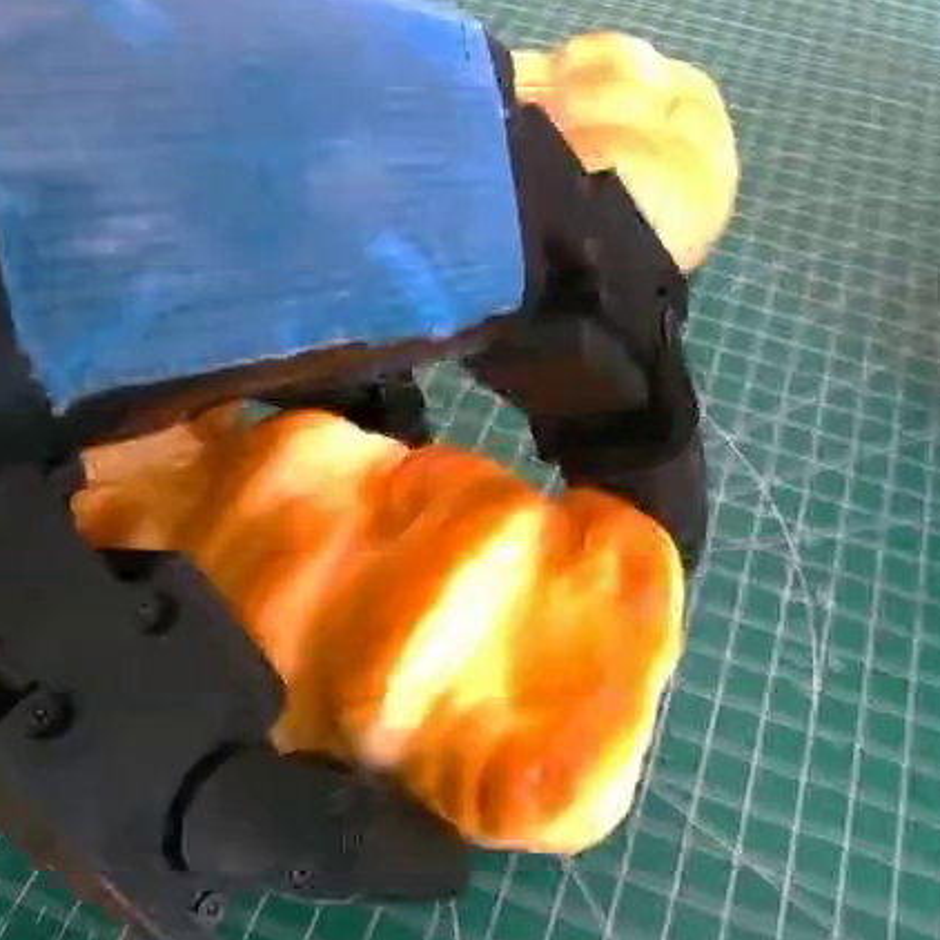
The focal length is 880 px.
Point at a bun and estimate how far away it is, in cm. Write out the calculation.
Pixel: (649, 134)
Edges: (569, 38), (732, 212)
Size in pixels = √((732 − 569)² + (212 − 38)²) = 238 px
True size ≈ 6.0 cm
Distance = focal length × true size / size in pixels = 880 × 6.0 / 238 = 22.2 cm
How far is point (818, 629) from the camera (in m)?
0.187
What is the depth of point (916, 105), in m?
0.309
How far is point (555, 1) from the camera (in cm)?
33.1
